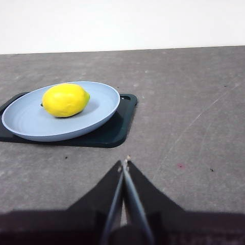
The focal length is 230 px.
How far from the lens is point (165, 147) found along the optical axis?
33.8 cm

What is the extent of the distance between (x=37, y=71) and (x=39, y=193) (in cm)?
47.6

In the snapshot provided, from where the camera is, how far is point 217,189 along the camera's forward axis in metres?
0.267

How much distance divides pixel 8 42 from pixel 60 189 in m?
0.754

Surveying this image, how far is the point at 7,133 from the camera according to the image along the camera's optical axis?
1.295 feet

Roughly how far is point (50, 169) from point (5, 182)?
5.8cm

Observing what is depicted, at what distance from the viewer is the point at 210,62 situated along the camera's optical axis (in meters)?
0.611

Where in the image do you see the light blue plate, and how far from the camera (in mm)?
(23, 121), 410 mm

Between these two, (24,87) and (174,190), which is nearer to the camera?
(174,190)

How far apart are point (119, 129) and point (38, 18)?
61.1 cm

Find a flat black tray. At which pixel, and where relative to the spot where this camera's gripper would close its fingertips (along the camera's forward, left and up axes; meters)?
(115,134), offset (0.243, 0.014, 0.011)

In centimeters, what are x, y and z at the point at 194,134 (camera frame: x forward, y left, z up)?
(35.7, -11.1, -1.9)

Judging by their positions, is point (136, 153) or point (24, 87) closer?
point (136, 153)

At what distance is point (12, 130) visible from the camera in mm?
351

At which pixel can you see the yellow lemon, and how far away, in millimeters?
(64, 100), 386 millimeters

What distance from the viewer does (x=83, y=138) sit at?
0.364 metres

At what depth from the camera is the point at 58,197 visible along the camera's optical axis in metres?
0.279

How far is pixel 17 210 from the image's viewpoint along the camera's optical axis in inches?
10.60

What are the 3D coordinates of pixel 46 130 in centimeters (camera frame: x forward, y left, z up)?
(38.6, 12.7, -1.3)

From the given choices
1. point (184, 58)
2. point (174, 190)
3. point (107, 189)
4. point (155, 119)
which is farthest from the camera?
point (184, 58)
